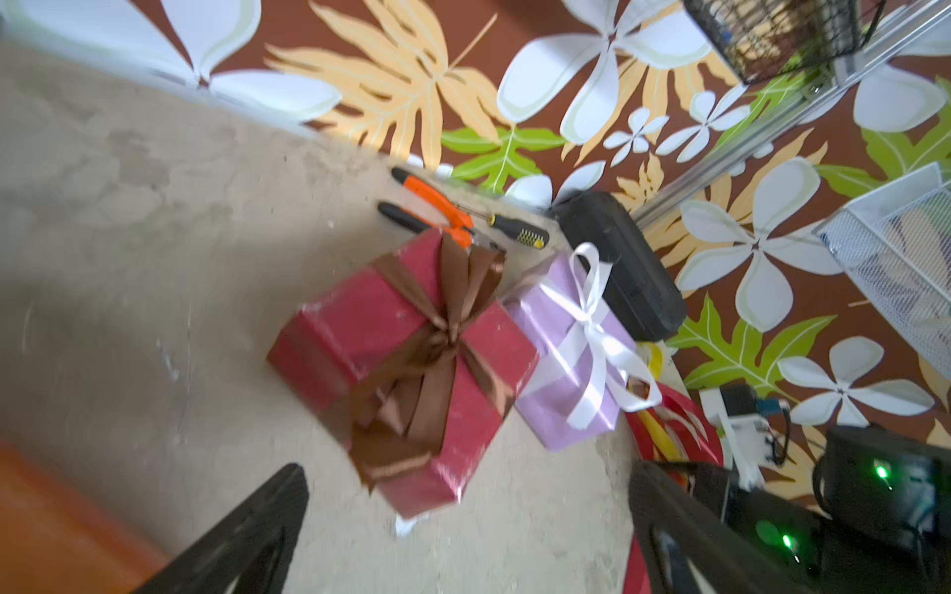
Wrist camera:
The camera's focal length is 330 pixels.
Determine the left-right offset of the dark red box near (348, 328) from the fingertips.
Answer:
left 6.8 centimeters
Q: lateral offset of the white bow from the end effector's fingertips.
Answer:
right 11.4 centimeters
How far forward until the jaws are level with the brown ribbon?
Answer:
about 7.5 centimeters
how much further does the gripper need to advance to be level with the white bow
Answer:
about 22.0 centimeters
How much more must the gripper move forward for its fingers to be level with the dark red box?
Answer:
about 9.3 centimeters
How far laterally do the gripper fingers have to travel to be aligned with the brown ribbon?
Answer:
left 3.9 centimeters
